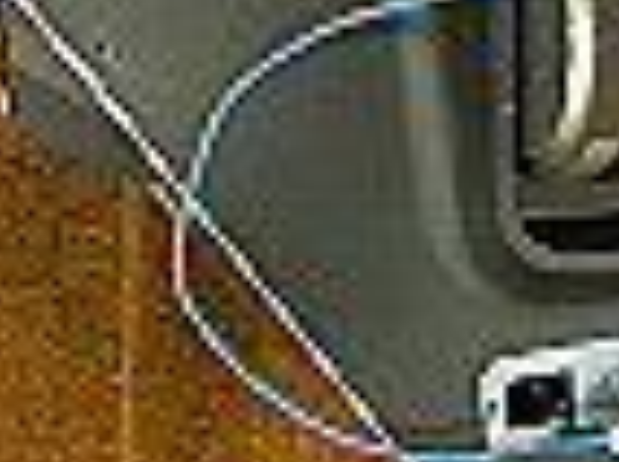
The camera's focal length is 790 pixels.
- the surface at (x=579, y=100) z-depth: 0.307 metres
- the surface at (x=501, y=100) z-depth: 0.343 metres
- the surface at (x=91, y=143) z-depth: 0.429 metres
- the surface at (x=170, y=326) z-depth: 0.698 metres
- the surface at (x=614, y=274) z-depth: 0.400 metres
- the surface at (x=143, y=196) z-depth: 0.673 metres
